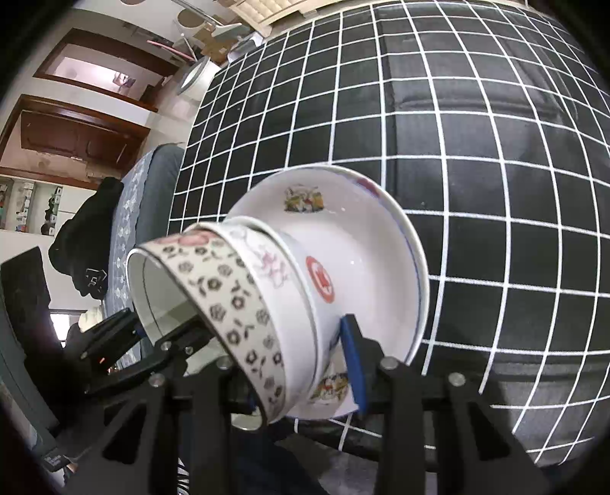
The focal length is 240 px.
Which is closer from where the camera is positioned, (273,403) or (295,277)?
(273,403)

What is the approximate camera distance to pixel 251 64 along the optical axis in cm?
27.5

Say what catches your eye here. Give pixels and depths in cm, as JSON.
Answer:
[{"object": "plate", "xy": [365, 243], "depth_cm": 14.5}]

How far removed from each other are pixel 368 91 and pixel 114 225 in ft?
3.065

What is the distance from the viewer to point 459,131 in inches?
5.04

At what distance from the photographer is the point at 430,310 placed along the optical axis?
13.7cm

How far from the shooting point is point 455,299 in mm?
129

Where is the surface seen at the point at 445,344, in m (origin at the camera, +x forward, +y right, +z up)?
(0.129, 0.094, -0.058)

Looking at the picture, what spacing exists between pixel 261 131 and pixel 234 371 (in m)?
0.249

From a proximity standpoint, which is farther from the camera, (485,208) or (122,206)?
(122,206)

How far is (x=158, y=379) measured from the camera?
64mm

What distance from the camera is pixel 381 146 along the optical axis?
16.3 centimetres

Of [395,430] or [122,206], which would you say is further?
[122,206]

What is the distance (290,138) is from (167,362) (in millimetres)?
217

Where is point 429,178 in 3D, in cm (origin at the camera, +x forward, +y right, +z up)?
(14.2, 8.8, 5.7)

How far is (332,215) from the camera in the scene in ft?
0.509

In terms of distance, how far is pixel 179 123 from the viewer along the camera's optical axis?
1484 mm

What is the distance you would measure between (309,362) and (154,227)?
588 millimetres
